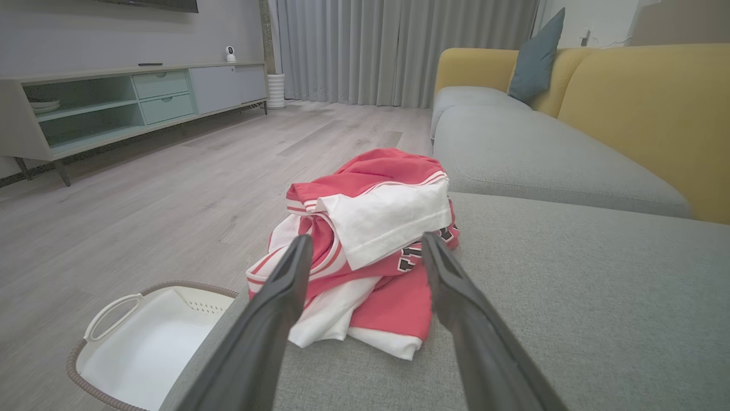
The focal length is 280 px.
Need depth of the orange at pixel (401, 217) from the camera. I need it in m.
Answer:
orange not found
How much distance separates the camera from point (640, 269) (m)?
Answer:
0.30
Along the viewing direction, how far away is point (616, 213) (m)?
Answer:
0.44
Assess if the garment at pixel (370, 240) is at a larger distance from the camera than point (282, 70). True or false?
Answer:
false
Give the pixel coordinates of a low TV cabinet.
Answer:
(114, 103)
